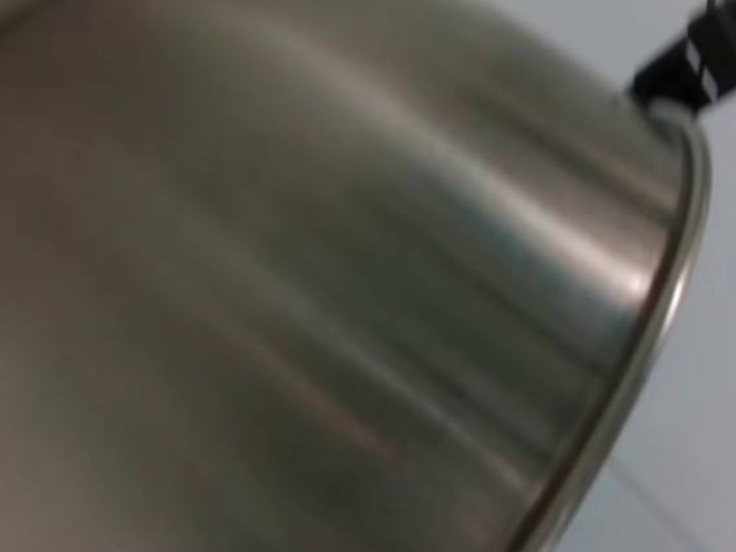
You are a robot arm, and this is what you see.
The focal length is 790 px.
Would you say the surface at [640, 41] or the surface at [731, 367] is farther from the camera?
The surface at [731, 367].
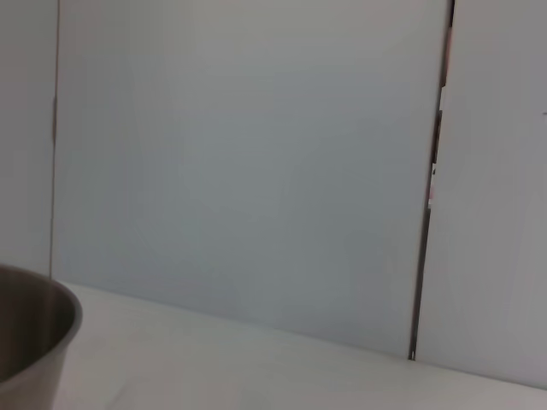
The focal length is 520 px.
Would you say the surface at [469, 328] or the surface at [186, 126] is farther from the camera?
The surface at [186, 126].
